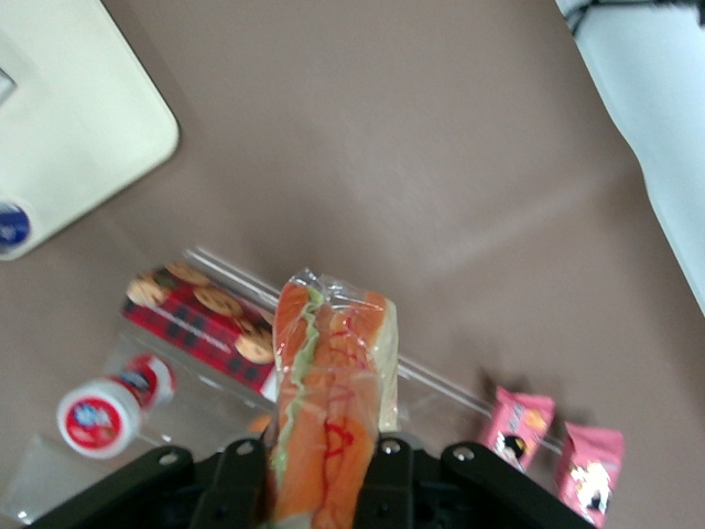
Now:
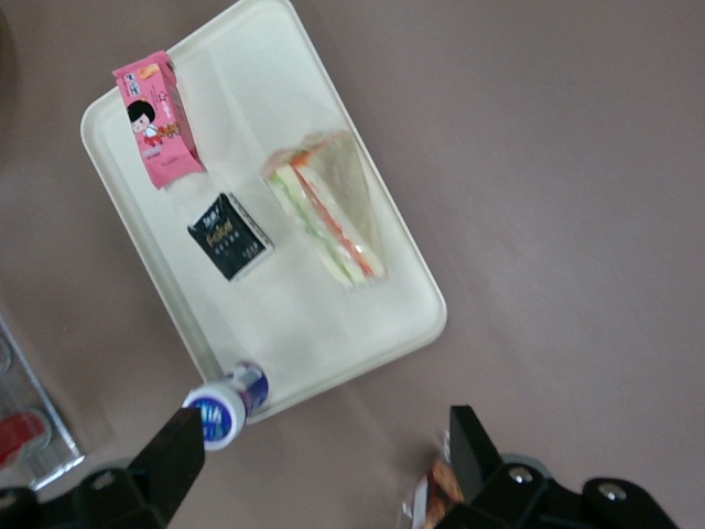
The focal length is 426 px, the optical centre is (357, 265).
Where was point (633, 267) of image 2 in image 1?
[333, 78]
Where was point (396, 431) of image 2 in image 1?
[152, 251]
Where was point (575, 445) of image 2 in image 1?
[305, 243]
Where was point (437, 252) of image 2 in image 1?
[169, 79]
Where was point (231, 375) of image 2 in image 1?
out of view
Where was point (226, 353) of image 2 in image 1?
out of view
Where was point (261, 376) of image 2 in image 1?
[18, 211]
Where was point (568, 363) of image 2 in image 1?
[291, 169]
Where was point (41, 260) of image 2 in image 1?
out of view
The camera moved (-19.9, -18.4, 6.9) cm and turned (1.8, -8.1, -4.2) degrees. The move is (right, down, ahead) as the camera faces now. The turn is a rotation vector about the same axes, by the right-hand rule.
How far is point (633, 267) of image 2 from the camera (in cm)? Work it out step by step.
Same point in image 1: (333, 78)
Lens distortion: small
Corrected for the turn = (333, 78) rotated by (-1.8, 8.1, 4.2) degrees = (406, 94)
Parallax in x = 406 - 633 = -227 px
Pixels from centre = 406 - 357 = 49 px
Depth = (focal length · move right - pixels from centre · move ahead) / parallax = (426 · (-19.9) - 49 · 6.9) / (-227) = (-8477.4 - 338.1) / (-227) = -8815.5 / (-227) = 38.8 cm
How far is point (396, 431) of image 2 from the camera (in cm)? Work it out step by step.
Same point in image 1: (152, 251)
Lens distortion: small
Corrected for the turn = (152, 251) rotated by (-1.8, 8.1, 4.2) degrees = (223, 253)
Parallax in y = 253 - 431 = -178 px
Pixels from centre = 253 - 265 = -12 px
Depth = (focal length · move down - pixels from centre · move ahead) / parallax = (426 · (-18.4) - (-12) · 6.9) / (-178) = (-7838.4 - (-82.8)) / (-178) = -7755.6 / (-178) = 43.6 cm
